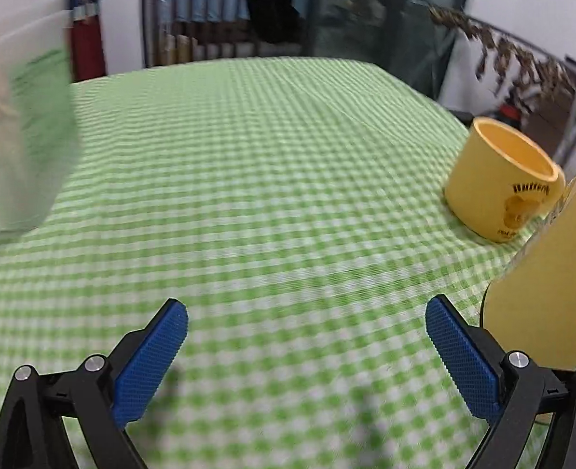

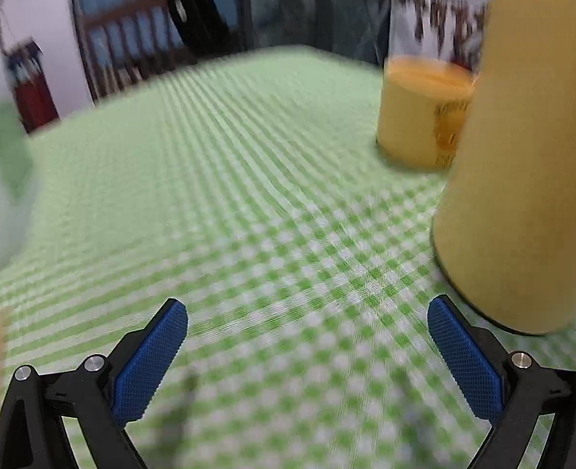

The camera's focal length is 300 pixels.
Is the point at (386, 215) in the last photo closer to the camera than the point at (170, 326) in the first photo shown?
No.

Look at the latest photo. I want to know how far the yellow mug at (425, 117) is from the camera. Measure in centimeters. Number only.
20.6

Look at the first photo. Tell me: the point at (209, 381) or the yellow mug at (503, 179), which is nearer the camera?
point at (209, 381)

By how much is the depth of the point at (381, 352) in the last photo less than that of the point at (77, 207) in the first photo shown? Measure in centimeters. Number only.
6.5

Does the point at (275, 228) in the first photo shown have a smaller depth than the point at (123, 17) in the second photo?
Yes.

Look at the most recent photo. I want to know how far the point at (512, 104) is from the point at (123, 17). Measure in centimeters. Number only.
108.3

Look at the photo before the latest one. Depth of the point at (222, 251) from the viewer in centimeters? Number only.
19.3

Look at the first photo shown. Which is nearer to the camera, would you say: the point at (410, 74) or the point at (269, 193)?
point at (269, 193)

